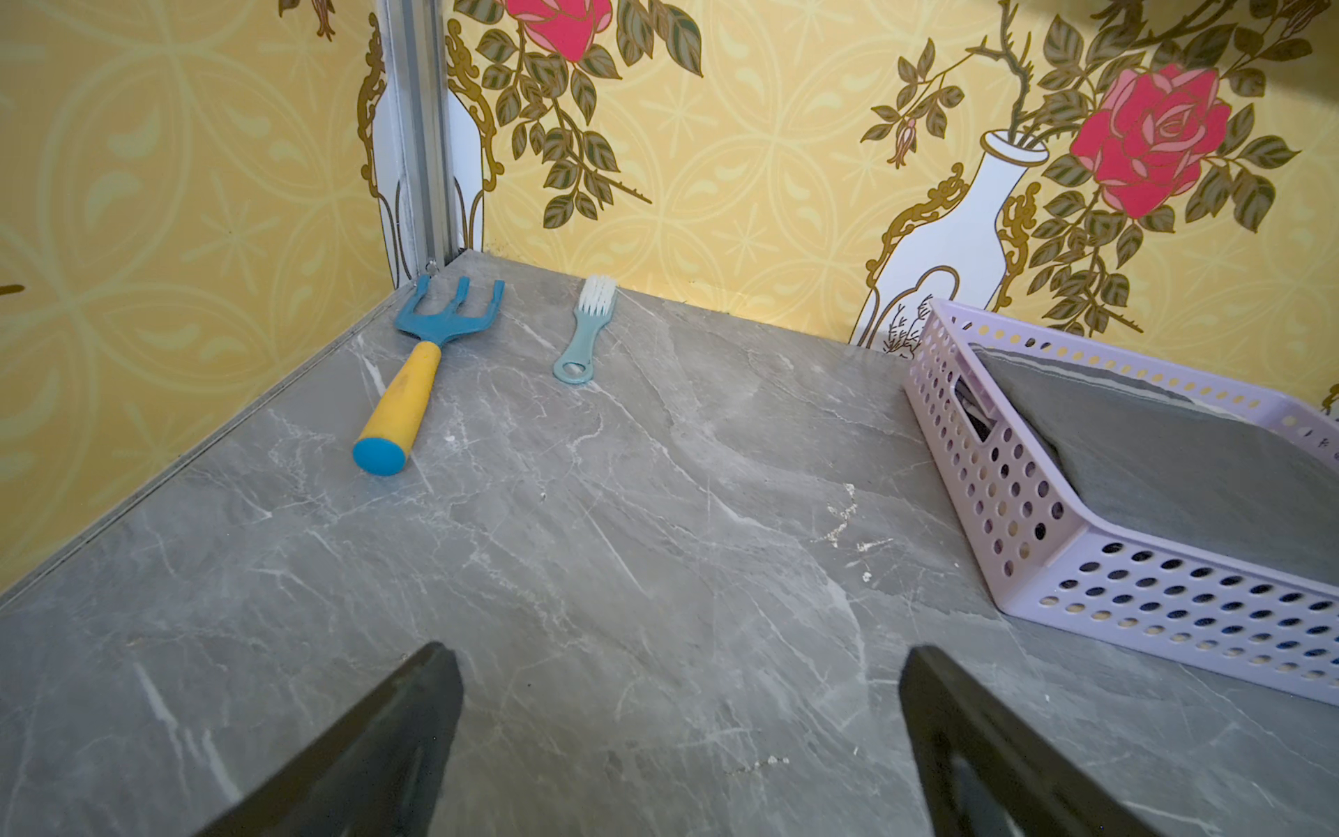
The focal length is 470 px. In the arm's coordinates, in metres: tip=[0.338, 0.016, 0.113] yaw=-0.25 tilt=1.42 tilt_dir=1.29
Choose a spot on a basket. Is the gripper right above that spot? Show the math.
Basket: at (1109, 582)
Going straight down, the gripper lands: below the image
Offset right in the image: about 0.241 m
Offset up in the image: about 0.096 m
Image right, in the arm's axes = (cos(yaw), sin(yaw)) = (cos(-0.25), sin(-0.25)) = (0.969, -0.247)
Image up, in the arm's axes = (-sin(yaw), cos(yaw)) = (0.247, 0.969)
Move = offset right * image right + offset up * image up = 0.241 * (0.969, -0.247) + 0.096 * (0.247, 0.969) = (0.257, 0.033) m
New position = tip + move = (0.338, 0.016) + (0.257, 0.033) = (0.595, 0.049) m
Distance to move = sqrt(0.257^2 + 0.033^2) = 0.259 m
Lined up (within 0.02 m)? 0.259 >= 0.02, so no
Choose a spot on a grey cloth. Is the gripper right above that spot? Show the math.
Grey cloth: at (1188, 475)
Going straight down, the gripper lands: below the image
Offset right in the image: about 0.357 m
Offset up in the image: about 0.175 m
Image right, in the arm's axes = (cos(yaw), sin(yaw)) = (cos(-0.25), sin(-0.25)) = (0.969, -0.247)
Image up, in the arm's axes = (-sin(yaw), cos(yaw)) = (0.247, 0.969)
Move = offset right * image right + offset up * image up = 0.357 * (0.969, -0.247) + 0.175 * (0.247, 0.969) = (0.389, 0.081) m
New position = tip + move = (0.338, 0.016) + (0.389, 0.081) = (0.727, 0.097) m
Distance to move = sqrt(0.389^2 + 0.081^2) = 0.397 m
Lined up (within 0.02 m)? 0.397 >= 0.02, so no
